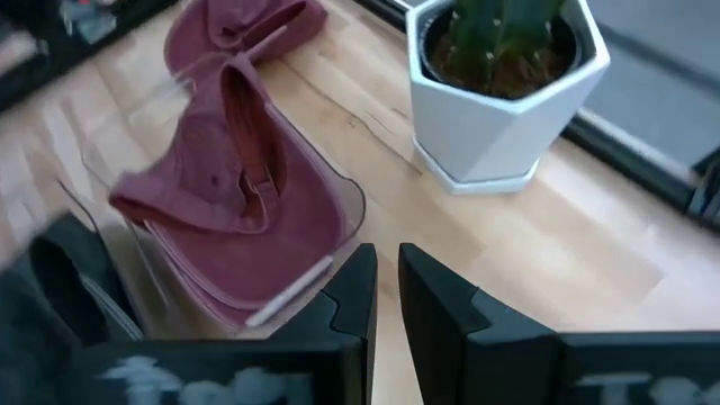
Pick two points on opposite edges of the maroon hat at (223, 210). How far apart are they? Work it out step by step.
True span ~ 15.1 cm
Endpoints: (168, 260), (304, 140)
Span in the image = sqrt((304 - 168)**2 + (260 - 140)**2) = 181 px
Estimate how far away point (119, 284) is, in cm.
29.4
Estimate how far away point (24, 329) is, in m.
0.32
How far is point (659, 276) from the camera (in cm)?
29.7
